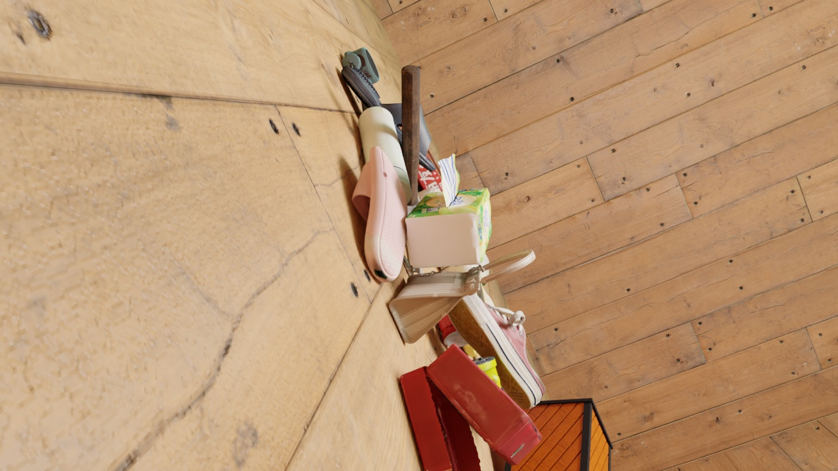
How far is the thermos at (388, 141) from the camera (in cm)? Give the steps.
Opposite edges: (385, 109), (407, 202)
Physical size across the line of sight ≈ 16.4 cm
Size in pixels = sqrt((407 - 385)^2 + (202 - 109)^2) = 96 px
Focal length ≈ 600 px
Depth = focal length * physical size / size in pixels = 600 * 16.4 / 96 = 102.5 cm
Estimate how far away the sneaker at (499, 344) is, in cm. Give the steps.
Opposite edges: (463, 297), (543, 396)
Physical size across the line of sight ≈ 20.5 cm
Size in pixels = sqrt((543 - 463)^2 + (396 - 297)^2) = 127 px
Depth = focal length * physical size / size in pixels = 600 * 20.5 / 127 = 96.9 cm
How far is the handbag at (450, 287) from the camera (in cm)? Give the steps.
Opposite edges: (403, 340), (533, 251)
Physical size across the line of sight ≈ 22.1 cm
Size in pixels = sqrt((533 - 403)^2 + (340 - 251)^2) = 158 px
Depth = focal length * physical size / size in pixels = 600 * 22.1 / 158 = 83.9 cm
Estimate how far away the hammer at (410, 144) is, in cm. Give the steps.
Opposite edges: (410, 65), (414, 206)
Physical size across the line of sight ≈ 24.0 cm
Size in pixels = sqrt((414 - 410)^2 + (206 - 65)^2) = 141 px
Depth = focal length * physical size / size in pixels = 600 * 24.0 / 141 = 102.1 cm
